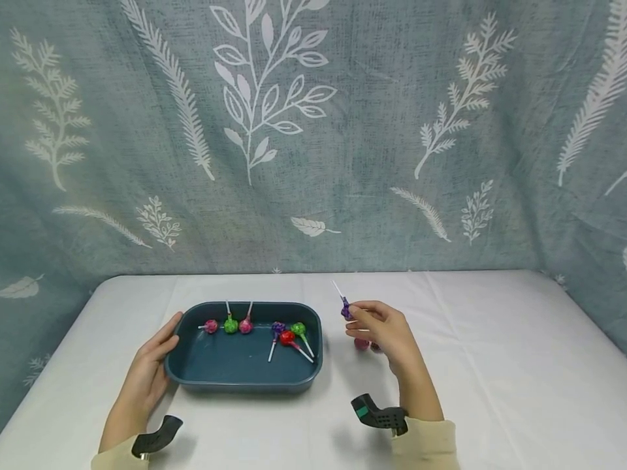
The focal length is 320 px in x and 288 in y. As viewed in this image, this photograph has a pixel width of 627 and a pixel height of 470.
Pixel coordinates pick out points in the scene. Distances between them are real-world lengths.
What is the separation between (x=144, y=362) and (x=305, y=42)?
545mm

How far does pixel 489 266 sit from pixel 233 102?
0.663 metres

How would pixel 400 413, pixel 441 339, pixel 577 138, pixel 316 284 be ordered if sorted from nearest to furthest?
1. pixel 400 413
2. pixel 577 138
3. pixel 441 339
4. pixel 316 284

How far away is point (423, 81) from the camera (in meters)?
0.467

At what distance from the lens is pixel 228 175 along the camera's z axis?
550mm

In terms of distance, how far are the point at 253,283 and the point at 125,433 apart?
368 mm

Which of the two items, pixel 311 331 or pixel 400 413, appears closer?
pixel 400 413

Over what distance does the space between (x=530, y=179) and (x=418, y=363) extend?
1.256 ft

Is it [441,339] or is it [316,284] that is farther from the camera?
[316,284]

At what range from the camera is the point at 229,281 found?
72.0 cm

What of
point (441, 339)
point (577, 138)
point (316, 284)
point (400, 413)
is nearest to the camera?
point (400, 413)

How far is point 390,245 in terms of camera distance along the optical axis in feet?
2.280

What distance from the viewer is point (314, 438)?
0.465 metres

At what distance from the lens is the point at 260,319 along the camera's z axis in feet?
1.989

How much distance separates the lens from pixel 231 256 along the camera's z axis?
69.3 centimetres

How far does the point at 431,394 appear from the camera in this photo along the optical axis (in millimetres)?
396

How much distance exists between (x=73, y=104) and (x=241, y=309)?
1.464 ft

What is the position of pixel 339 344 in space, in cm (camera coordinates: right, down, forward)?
(4.5, 21.9, 58.7)

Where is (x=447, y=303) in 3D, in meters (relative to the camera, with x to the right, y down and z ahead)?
(0.273, 0.157, 0.686)

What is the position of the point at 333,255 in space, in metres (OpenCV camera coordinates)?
(0.041, 0.050, 0.704)

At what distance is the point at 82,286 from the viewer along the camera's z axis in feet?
2.155

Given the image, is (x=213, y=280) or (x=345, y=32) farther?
(x=213, y=280)

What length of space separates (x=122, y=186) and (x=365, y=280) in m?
0.535
